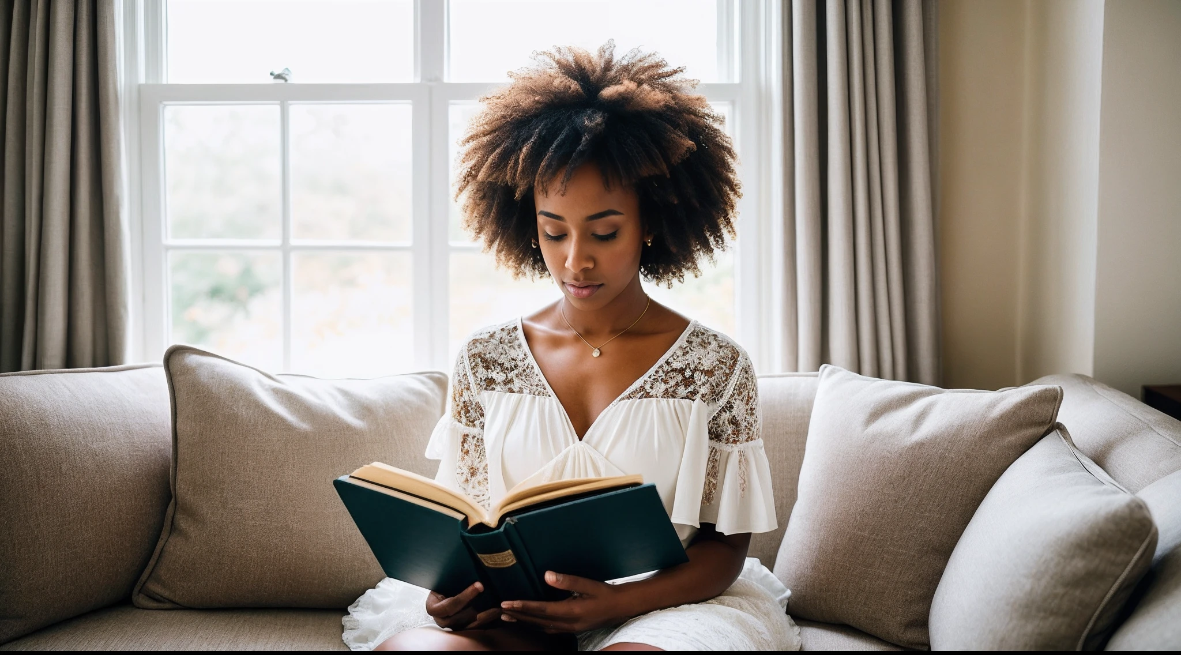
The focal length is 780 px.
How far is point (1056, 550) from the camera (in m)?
1.020
